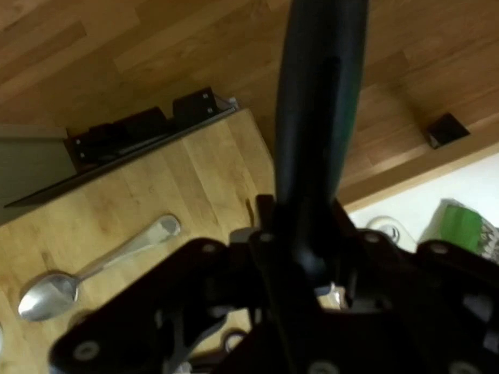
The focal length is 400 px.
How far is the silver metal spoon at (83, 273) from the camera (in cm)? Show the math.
Physical size ≈ 18.5 cm
Endpoints: (21, 316), (169, 214)
Size in pixels = √((169 - 21)² + (316 - 214)²) = 180 px
Depth = focal length · physical size / size in pixels = 400 · 18.5 / 180 = 41.1 cm
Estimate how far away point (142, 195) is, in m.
0.392
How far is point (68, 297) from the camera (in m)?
0.399
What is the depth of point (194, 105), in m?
1.039
